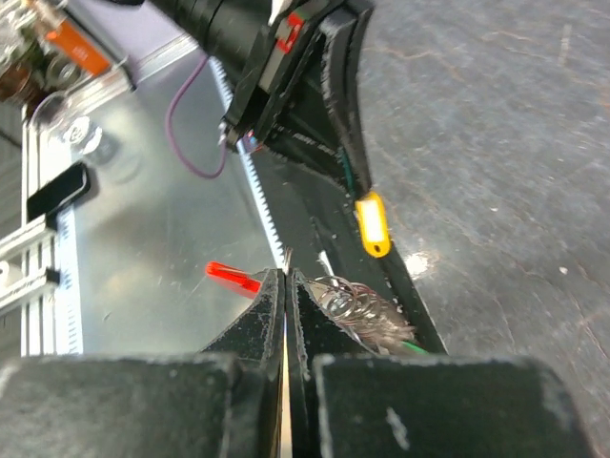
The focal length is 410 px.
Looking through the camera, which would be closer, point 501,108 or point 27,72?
point 501,108

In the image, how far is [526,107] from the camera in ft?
1.753

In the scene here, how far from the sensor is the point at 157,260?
0.632 m

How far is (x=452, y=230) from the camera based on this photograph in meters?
0.508

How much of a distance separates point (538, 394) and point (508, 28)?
26.86 inches

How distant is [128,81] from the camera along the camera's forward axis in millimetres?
813

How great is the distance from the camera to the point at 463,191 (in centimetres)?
52.1

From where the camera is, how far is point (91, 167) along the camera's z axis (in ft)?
2.515

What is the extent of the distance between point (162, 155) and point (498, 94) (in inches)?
21.17

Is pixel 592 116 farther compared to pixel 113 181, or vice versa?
pixel 113 181

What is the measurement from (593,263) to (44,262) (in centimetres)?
82.2

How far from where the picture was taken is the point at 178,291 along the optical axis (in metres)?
0.598

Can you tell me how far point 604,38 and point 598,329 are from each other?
1.223 feet

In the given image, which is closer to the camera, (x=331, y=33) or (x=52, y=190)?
(x=331, y=33)

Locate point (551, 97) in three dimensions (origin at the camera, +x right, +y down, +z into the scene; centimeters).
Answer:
(31.2, -16.6, 52.8)

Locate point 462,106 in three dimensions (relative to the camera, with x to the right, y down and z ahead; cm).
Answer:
(21.4, -16.7, 56.4)

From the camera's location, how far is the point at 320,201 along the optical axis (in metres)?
0.578
